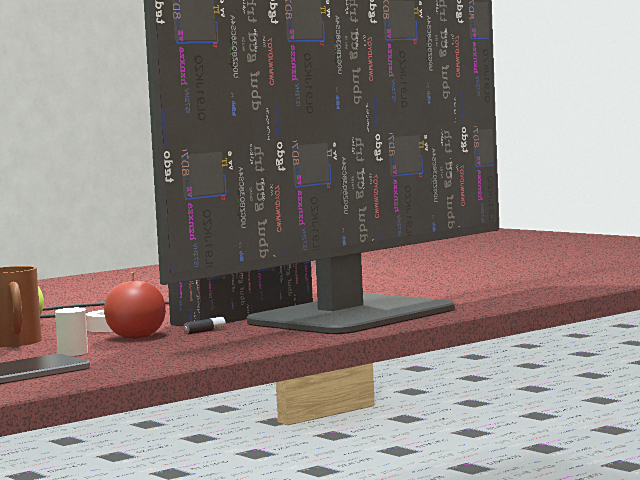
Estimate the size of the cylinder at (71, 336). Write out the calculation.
True span ~ 5.2 cm
Edge pixels: (70, 308), (73, 355)
Apparent span = sqrt((73 - 70)**2 + (355 - 308)**2) = 47 px
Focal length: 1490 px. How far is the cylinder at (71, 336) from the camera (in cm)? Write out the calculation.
Distance from the camera = focal length * true span / apparent span = 1490 * 5.2 / 47 = 164.9 cm
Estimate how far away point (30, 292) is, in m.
1.719
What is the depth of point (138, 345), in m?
1.678
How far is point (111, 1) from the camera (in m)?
5.748
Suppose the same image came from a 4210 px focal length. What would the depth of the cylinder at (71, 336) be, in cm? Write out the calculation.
Distance from the camera = focal length * true span / apparent span = 4210 * 5.2 / 47 = 465.8 cm
